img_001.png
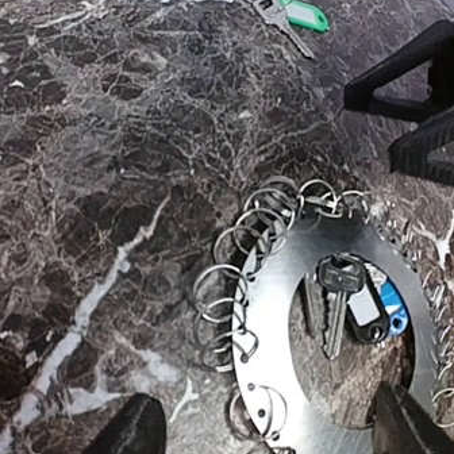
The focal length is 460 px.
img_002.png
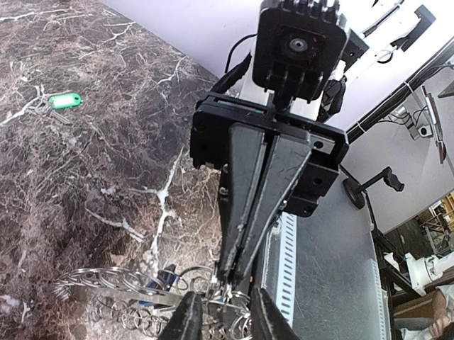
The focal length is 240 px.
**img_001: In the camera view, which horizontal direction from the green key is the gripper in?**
left

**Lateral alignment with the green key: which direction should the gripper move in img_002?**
left

